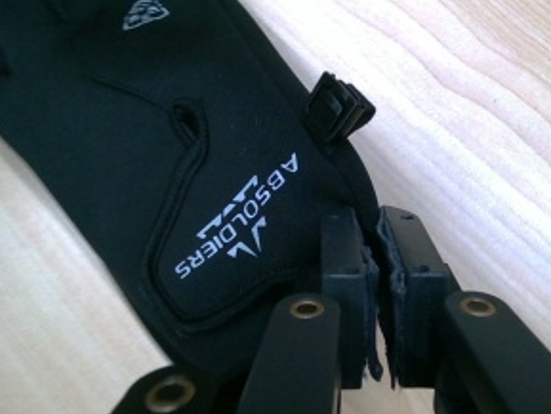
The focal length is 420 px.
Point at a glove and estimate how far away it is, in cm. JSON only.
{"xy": [126, 79], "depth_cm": 16.4}
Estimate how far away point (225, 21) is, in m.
0.168
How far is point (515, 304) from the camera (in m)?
0.163
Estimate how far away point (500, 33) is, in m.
0.183
